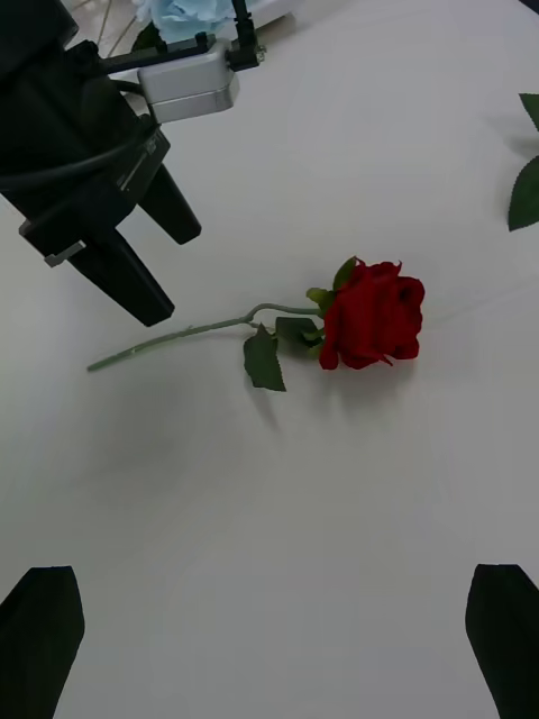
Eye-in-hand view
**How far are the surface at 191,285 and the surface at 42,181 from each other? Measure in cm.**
Around 22.9 centimeters.

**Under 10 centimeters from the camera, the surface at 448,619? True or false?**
false

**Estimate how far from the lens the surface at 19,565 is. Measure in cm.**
Depth: 36.0 centimeters.

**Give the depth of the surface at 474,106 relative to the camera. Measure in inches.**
It's roughly 16.8 inches from the lens.

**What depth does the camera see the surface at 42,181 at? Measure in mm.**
Estimated at 204 millimeters.

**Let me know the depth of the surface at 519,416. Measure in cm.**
About 30.5 centimeters from the camera.

